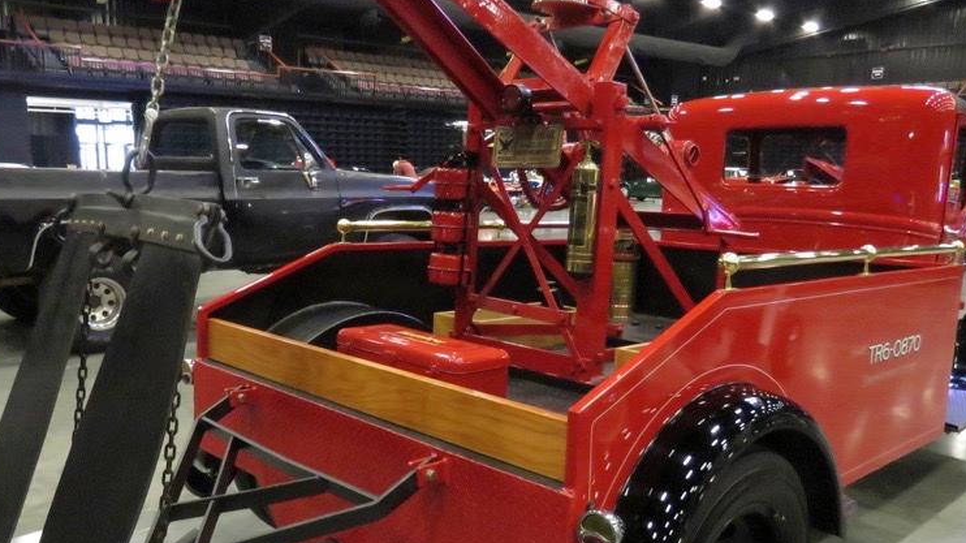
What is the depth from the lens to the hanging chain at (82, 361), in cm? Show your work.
Edges: (86, 289), (79, 428)
Actual size parallel to the image plane ≈ 31.3 cm
Size in the image = √((86 − 79)² + (428 − 289)²) = 139 px
Focal length ≈ 820 px
Distance from the camera = focal length × actual size / size in the image = 820 × 31.3 / 139 = 184.6 cm
